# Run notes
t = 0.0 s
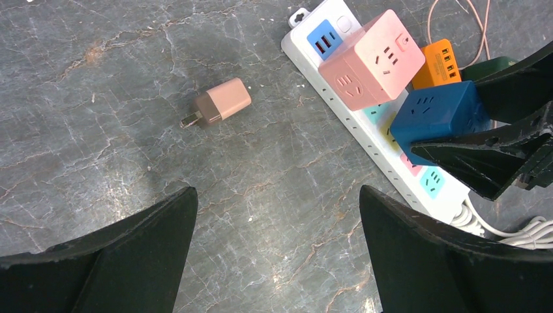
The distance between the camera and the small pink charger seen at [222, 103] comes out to 0.232 m.
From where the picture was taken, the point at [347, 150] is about 0.329 m away.
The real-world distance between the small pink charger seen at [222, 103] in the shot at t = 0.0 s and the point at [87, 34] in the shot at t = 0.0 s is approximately 0.125 m.
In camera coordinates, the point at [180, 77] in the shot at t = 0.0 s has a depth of 0.258 m.
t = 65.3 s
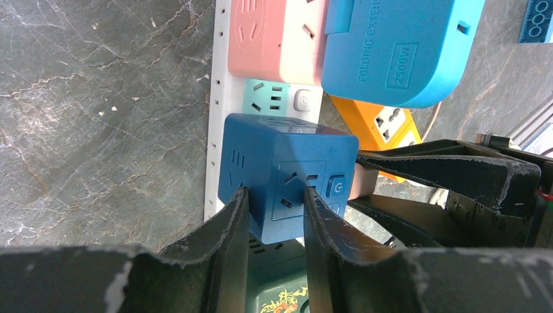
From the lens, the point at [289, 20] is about 0.126 m away.
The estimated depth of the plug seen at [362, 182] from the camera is 0.204 m.
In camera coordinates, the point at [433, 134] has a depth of 0.368 m.
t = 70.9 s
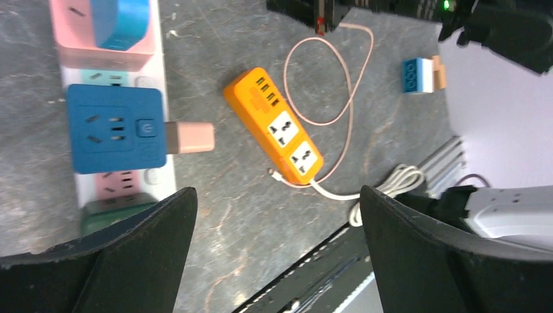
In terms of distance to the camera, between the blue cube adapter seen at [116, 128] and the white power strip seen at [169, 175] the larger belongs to the white power strip.
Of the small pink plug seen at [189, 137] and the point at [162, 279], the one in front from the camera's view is the point at [162, 279].
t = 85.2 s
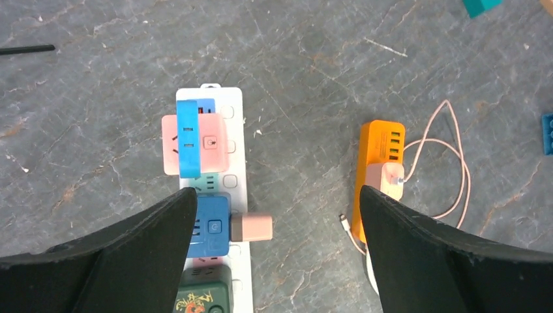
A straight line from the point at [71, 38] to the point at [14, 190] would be 0.198 m long.
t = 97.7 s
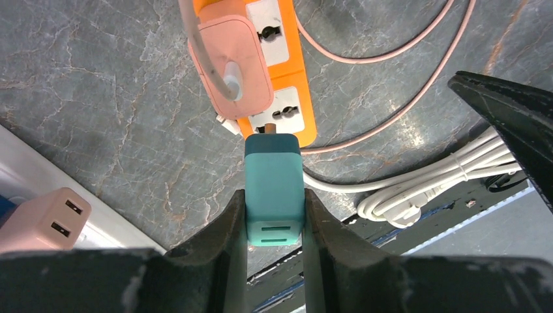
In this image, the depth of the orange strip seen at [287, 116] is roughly 0.183 m.
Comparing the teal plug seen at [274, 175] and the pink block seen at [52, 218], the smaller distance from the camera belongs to the teal plug.
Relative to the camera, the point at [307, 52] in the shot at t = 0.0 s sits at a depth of 0.275 m.
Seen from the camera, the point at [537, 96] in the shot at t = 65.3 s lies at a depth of 0.524 m.
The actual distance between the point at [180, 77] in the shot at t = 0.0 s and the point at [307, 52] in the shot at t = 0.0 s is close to 0.123 m.
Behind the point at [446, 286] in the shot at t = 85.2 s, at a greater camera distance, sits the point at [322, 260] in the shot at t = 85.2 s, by 0.308 m.
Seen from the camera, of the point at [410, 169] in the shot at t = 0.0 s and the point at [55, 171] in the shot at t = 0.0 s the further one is the point at [410, 169] in the shot at t = 0.0 s.
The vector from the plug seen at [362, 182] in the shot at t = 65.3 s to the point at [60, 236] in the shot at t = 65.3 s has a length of 0.200 m.
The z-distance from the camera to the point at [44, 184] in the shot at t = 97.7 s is 0.193 m.
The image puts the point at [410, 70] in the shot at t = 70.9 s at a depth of 0.545 m.
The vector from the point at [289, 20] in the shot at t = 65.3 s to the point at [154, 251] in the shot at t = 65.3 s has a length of 0.183 m.
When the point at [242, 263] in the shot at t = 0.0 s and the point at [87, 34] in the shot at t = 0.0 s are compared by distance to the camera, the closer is the point at [87, 34] in the shot at t = 0.0 s.
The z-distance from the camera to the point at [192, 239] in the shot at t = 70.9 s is 0.318 m.
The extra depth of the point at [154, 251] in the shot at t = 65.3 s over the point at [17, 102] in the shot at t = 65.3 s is 0.065 m.
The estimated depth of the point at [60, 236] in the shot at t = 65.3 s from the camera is 0.172 m.
